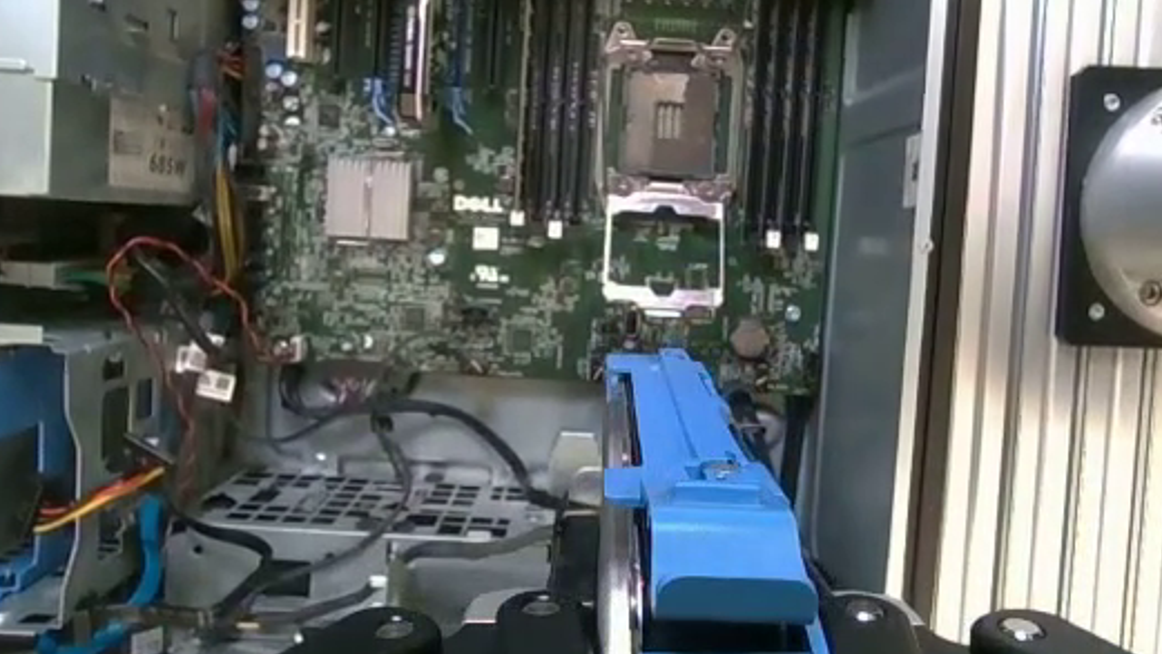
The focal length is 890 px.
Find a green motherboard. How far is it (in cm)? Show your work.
Location: (547, 65)
Endpoints: (250, 78), (838, 115)
Size in the image = √((838 - 250)² + (115 - 78)²) = 589 px
True size ≈ 31.7 cm
Depth = focal length × true size / size in the image = 890 × 31.7 / 589 = 47.9 cm
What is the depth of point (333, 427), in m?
0.498
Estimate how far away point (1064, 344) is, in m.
0.521
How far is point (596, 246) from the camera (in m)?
0.484
